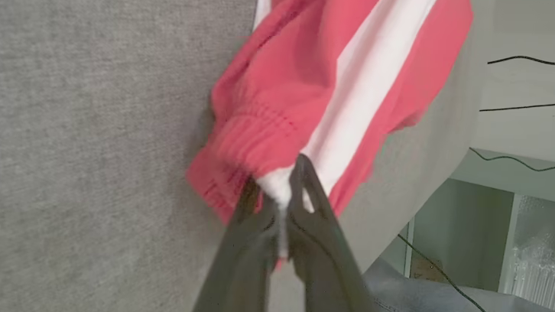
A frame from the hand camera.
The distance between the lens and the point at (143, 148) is 5.1 in.
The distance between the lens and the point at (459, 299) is 36.5 in.
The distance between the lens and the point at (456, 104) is 18.5 in.
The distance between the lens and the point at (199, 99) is 5.7 in.
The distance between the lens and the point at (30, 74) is 3.9 in.
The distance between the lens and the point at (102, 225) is 5.0 in.
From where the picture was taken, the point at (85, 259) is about 4.9 in away.
